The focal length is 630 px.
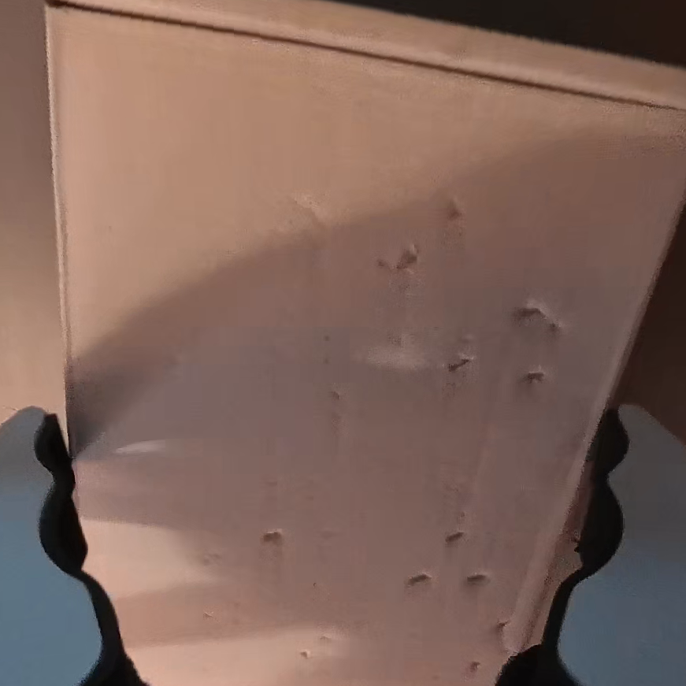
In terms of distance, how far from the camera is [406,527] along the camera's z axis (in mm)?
128

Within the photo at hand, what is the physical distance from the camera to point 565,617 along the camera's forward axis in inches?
2.81

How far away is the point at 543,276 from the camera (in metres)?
0.112

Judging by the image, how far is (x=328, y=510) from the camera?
4.98 inches

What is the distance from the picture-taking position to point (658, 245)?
0.110 metres

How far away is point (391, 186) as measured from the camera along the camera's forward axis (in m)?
0.107

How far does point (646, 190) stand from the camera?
0.107 meters

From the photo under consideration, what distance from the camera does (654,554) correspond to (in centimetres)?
8.2
